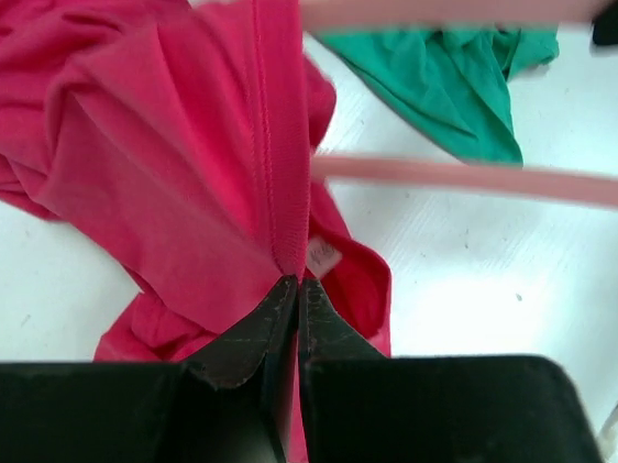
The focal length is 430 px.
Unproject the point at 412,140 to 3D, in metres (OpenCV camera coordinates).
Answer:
(0.087, -0.076, 0.360)

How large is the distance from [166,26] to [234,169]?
0.06m

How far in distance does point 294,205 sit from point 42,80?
283mm

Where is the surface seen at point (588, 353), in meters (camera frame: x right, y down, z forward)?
(0.229, 0.100, 0.344)

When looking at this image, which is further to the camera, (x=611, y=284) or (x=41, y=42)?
(x=611, y=284)

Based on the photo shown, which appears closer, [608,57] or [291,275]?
[291,275]

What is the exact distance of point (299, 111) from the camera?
149 millimetres

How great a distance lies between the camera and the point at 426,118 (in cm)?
35.7

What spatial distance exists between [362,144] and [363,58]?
0.07 meters

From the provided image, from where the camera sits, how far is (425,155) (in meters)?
0.36

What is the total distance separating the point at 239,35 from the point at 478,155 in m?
0.26

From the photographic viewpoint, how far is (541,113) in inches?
14.44

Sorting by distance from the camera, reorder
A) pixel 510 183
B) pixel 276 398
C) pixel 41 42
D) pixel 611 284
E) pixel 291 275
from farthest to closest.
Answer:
pixel 611 284 → pixel 41 42 → pixel 510 183 → pixel 291 275 → pixel 276 398

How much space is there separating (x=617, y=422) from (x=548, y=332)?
0.09 meters

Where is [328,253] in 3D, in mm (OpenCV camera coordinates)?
(14, 16, 319)

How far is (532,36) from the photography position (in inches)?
13.80

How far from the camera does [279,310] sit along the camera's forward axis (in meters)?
0.11

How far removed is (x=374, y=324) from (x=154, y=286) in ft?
0.53

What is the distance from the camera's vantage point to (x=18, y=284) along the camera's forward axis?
33.4 cm

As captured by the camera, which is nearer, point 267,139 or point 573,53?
point 267,139

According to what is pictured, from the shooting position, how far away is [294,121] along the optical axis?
14.9 centimetres

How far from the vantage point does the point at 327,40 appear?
0.36 metres

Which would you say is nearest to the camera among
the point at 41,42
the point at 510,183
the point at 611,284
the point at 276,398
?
the point at 276,398
